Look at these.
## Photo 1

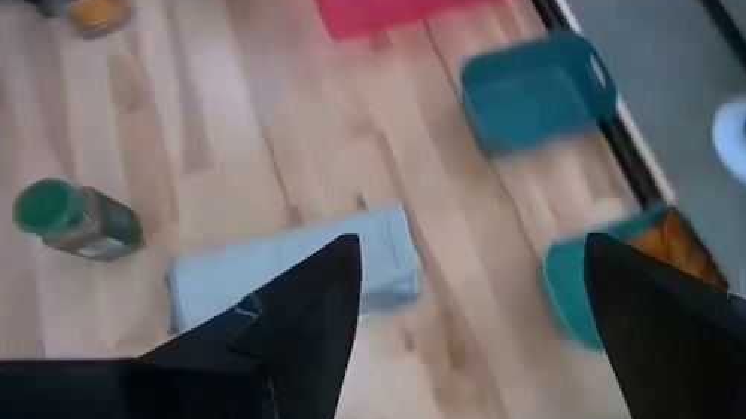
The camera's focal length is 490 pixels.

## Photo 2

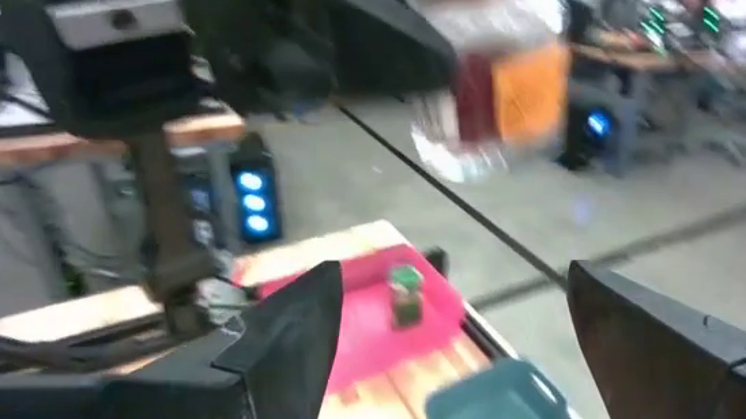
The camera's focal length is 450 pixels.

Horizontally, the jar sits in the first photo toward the left.
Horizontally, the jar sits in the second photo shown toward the right.
